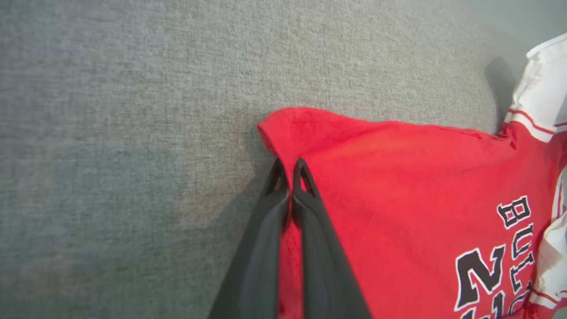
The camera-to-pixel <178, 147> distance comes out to 0.087m.
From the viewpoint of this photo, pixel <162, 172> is 0.084m away.
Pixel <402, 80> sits 0.152m from the camera.
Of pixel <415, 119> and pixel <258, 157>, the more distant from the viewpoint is pixel <415, 119>.
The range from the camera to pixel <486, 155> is 0.179m.
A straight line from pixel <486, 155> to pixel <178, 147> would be 0.234m long.
